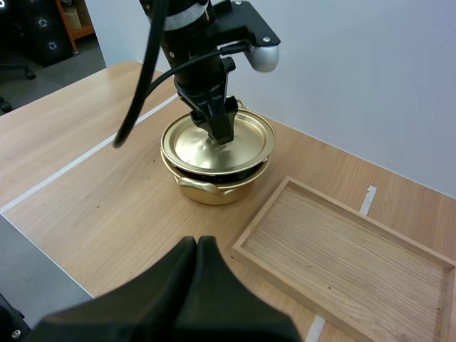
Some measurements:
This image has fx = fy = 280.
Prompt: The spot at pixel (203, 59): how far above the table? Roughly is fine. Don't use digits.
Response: two hundred twenty-four millimetres

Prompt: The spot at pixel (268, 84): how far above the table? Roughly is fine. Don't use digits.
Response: seventy-four millimetres

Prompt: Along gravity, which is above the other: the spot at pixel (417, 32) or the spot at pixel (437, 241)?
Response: the spot at pixel (417, 32)

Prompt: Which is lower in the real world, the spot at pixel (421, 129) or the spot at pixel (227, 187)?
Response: the spot at pixel (227, 187)

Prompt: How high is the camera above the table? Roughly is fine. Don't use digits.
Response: three hundred fifty-one millimetres

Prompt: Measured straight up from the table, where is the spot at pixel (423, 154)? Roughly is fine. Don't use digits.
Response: fifty-seven millimetres

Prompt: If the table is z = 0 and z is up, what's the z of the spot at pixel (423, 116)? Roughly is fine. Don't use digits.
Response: one hundred nineteen millimetres

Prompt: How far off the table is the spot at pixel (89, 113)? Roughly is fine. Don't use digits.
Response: zero millimetres

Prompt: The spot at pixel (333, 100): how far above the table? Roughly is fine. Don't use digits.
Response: ninety-one millimetres

